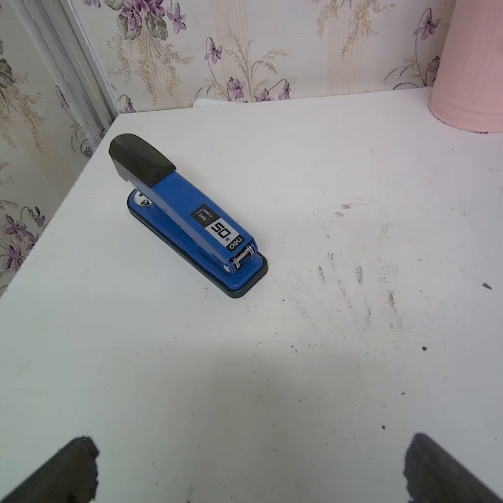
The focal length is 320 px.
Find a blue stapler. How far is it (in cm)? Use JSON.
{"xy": [167, 204], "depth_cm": 22.2}
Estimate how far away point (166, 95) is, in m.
0.416
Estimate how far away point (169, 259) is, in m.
0.253
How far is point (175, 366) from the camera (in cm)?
19.9
